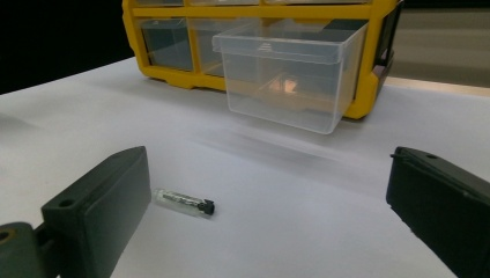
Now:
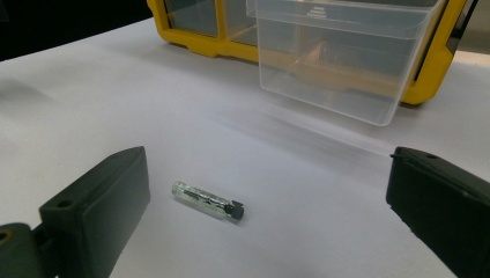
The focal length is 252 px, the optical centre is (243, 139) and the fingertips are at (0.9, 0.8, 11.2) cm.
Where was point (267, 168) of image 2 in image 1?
[235, 174]
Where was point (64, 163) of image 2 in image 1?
[51, 182]
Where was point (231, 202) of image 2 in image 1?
[203, 200]
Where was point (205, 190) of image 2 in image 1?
[181, 193]
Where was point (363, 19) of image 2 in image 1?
[298, 51]
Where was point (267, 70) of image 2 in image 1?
[235, 96]
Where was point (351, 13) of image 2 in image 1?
[290, 47]
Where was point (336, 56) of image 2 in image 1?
[296, 83]
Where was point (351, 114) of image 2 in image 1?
[304, 127]
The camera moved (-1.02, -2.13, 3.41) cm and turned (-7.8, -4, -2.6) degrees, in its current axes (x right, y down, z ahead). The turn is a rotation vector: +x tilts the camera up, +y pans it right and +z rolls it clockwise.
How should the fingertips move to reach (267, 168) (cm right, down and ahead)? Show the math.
Same point in image 1: (235, 174)
Lens distortion: small
Without the rotation = (235, 174) rotated by (7.8, 4, 2.6) degrees = (252, 139)
Shift in y = 139 - 168 = -29 px
Pixels from centre = 139 - 139 = 0 px
Depth = (focal length · move down - pixels from centre · move ahead) / shift = (252 · (-2.13) - 0 · 3.41) / (-29) = (-536.76 - 0) / (-29) = -536.76 / (-29) = 18.5 cm
Right of the camera = (x - centre x) · depth / focal length = (267 - 243) · 18.5 / 252 = 1.8 cm
Down from the camera = (y - centre y) · depth / focal length = (168 - 139) · 18.5 / 252 = 2.1 cm
From the fingertips = (right, down, depth) - fingertips = (1.8, 2.1, 18.5) - (0.9, 0.8, 11.2) = (0.9, 1.3, 7.3) cm
If I closed now, would that point be between the fingertips? no
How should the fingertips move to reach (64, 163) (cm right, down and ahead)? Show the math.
Same point in image 1: (51, 182)
Lens distortion: small
Without the rotation = (51, 182) rotated by (7.8, 4, 2.6) degrees = (78, 138)
Shift in y = 138 - 163 = -25 px
Pixels from centre = 138 - 139 = -1 px
Depth = (focal length · move down - pixels from centre · move ahead) / shift = (252 · (-2.13) - (-1) · 3.41) / (-25) = (-536.76 - (-3.41)) / (-25) = -533.35 / (-25) = 21.3 cm
Right of the camera ≈ -15.4 cm
Down from the camera ≈ 2.1 cm
From the fingertips = (right, down, depth) - fingertips = (-15.4, 2.1, 21.3) - (0.9, 0.8, 11.2) = (-16.3, 1.3, 10.1) cm
If I closed now, would that point be between the fingertips? no
